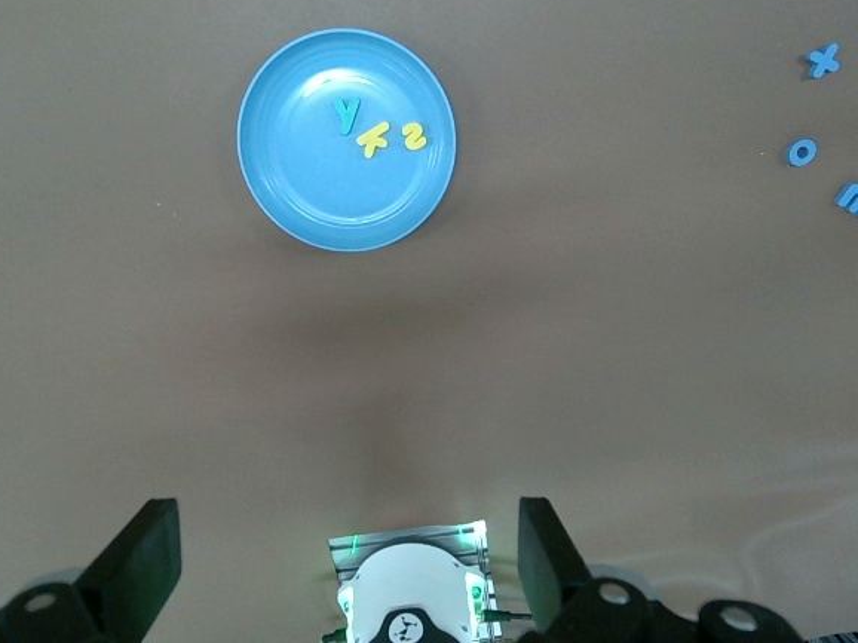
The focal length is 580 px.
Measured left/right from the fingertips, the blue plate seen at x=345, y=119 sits 29 millimeters to the left.
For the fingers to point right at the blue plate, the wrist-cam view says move up.
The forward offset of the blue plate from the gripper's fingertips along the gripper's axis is 378 millimeters.
